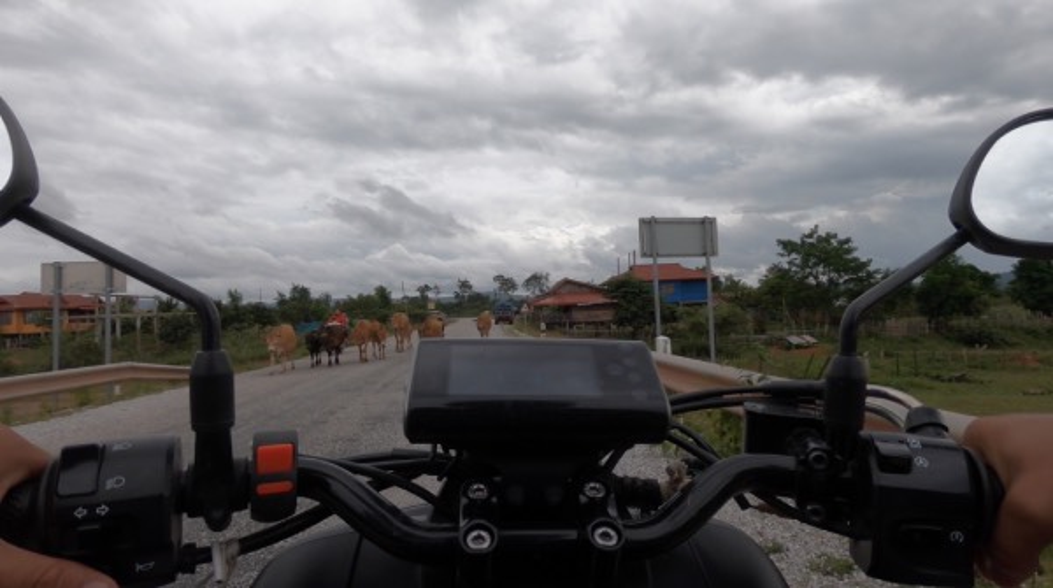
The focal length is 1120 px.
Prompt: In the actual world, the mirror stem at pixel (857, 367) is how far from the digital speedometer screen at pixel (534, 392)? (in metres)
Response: Approximately 0.207 m.

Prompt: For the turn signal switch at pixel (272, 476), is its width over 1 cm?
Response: Yes.

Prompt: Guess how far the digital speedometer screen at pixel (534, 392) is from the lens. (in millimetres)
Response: 712 mm or so.

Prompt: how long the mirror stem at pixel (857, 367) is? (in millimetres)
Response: close to 159 mm

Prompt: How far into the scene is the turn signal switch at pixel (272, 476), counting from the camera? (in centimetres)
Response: Around 71.4 cm.

